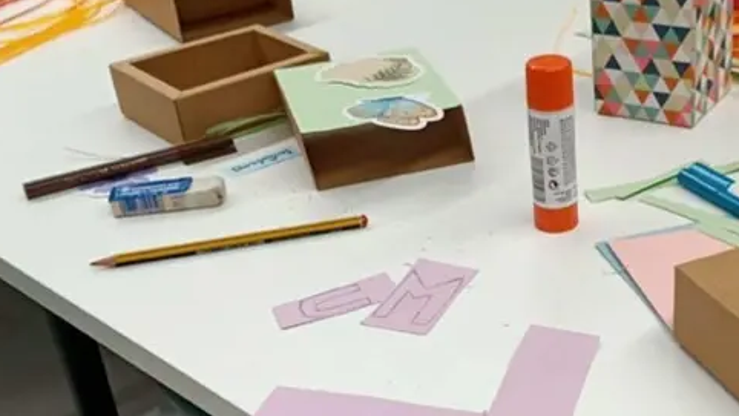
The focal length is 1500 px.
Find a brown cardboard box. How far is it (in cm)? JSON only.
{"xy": [207, 82], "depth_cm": 81.1}
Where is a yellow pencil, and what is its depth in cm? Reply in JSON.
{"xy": [236, 240], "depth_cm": 66.1}
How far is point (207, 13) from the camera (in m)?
0.899
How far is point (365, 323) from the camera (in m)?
0.606
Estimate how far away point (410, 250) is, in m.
0.654
